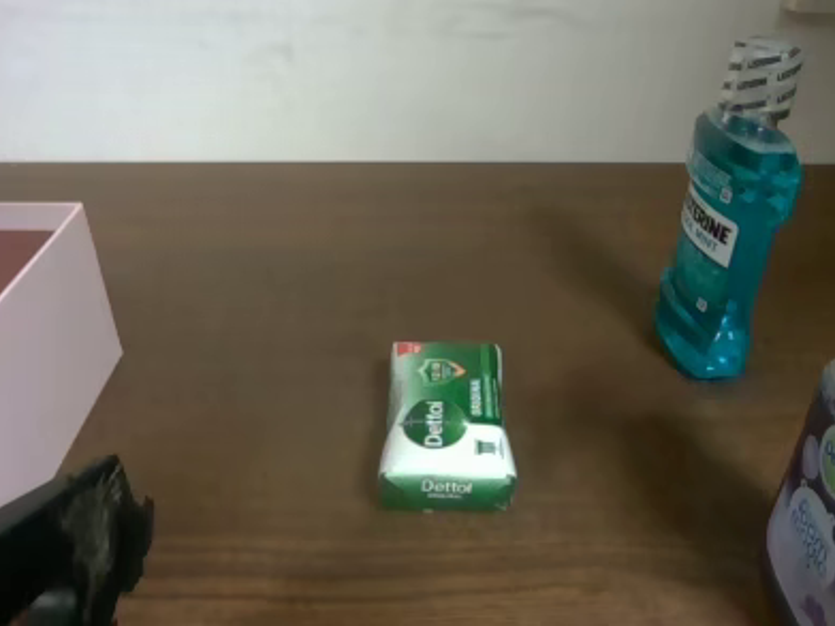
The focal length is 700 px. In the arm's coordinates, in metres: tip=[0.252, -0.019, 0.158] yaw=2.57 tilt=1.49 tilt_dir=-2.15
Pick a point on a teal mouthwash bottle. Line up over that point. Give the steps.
Teal mouthwash bottle: at (744, 163)
Where the gripper would land: below the picture
Offset right in the picture: about 0.132 m
Offset up in the picture: about 0.239 m
Picture right, in the arm's axes = (cos(yaw), sin(yaw)) = (cos(2.57), sin(2.57)) = (-0.841, 0.541)
Picture up, in the arm's axes = (-sin(yaw), cos(yaw)) = (-0.541, -0.841)
Move = offset right * picture right + offset up * picture up = 0.132 * (-0.841, 0.541) + 0.239 * (-0.541, -0.841) = (-0.240, -0.130) m
Goal = tip + move = (0.252, -0.019) + (-0.240, -0.130) = (0.012, -0.149) m
Distance to move = sqrt((-0.240)^2 + (-0.130)^2) = 0.273 m
Lined up already (within 0.02 m)? 0.273 >= 0.02, so no
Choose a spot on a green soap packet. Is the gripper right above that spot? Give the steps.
Green soap packet: at (445, 473)
Where the gripper would land: below the picture
Offset right in the picture: about -0.004 m
Offset up in the picture: about 0.136 m
Picture right, in the arm's axes = (cos(yaw), sin(yaw)) = (cos(2.57), sin(2.57)) = (-0.841, 0.541)
Picture up, in the arm's axes = (-sin(yaw), cos(yaw)) = (-0.541, -0.841)
Move = offset right * picture right + offset up * picture up = -0.004 * (-0.841, 0.541) + 0.136 * (-0.541, -0.841) = (-0.070, -0.117) m
Goal = tip + move = (0.252, -0.019) + (-0.070, -0.117) = (0.182, -0.136) m
Distance to move = sqrt((-0.070)^2 + (-0.117)^2) = 0.136 m
Lined up (within 0.02 m)? 0.136 >= 0.02, so no
